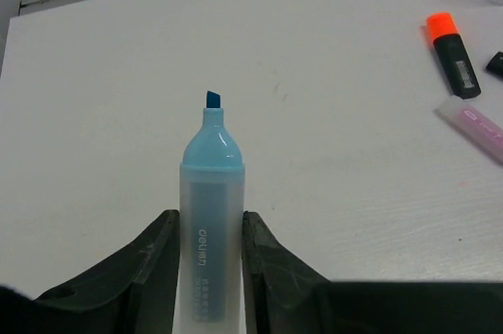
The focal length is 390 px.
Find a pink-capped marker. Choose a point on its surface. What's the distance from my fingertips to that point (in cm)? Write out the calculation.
Where the fingertips would meet: at (209, 219), depth ≈ 14.9 cm
Pink-capped marker: at (493, 140), depth ≈ 35.5 cm
Ahead = object depth - fingertip depth = 35.5 - 14.9 = 20.6 cm
Right of the fingertips ≈ 25.2 cm
Down from the fingertips ≈ -4.9 cm
Distance = √(ahead² + right² + down²) = √(20.6² + 25.2² + (-4.9)²) = 32.9 cm
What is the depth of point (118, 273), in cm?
8.7
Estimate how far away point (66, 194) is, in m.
0.418
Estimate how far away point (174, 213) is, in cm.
14.1
